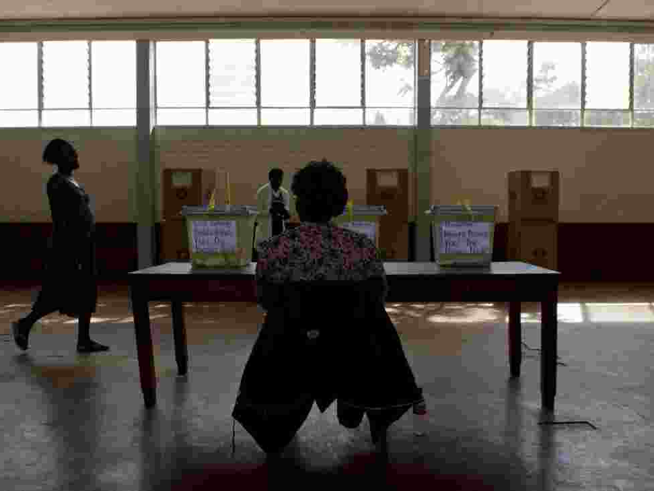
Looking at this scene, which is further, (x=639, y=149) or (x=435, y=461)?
(x=639, y=149)

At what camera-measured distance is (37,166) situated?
31.2ft

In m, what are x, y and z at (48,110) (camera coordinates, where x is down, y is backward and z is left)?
(-1.92, -9.80, 3.97)

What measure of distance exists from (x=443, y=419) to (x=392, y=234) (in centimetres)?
512

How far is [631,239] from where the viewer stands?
9428 millimetres

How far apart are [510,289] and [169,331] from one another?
3.18 metres

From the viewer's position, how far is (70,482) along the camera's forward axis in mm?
2165

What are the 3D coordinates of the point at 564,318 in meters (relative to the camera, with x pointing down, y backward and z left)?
(0.63, -5.85, -2.04)

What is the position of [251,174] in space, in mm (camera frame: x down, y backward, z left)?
(-983, -9423, 1033)

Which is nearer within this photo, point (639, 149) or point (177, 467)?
point (177, 467)

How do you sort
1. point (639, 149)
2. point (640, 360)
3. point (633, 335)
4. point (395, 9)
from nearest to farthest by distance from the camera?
point (640, 360), point (633, 335), point (395, 9), point (639, 149)

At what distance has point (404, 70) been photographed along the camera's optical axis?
32.0ft

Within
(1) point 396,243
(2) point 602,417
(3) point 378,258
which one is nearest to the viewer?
(3) point 378,258

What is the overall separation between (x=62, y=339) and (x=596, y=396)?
11.7 ft

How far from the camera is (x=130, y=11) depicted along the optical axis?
646cm

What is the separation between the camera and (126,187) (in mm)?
9475

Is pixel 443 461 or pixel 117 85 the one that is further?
pixel 117 85

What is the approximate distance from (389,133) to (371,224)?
656 cm

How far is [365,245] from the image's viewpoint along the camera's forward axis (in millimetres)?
2235

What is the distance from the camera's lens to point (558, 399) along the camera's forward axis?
3.16 meters

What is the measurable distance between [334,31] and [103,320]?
138 inches

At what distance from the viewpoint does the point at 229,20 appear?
6637 mm

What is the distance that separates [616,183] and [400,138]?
3.05 meters
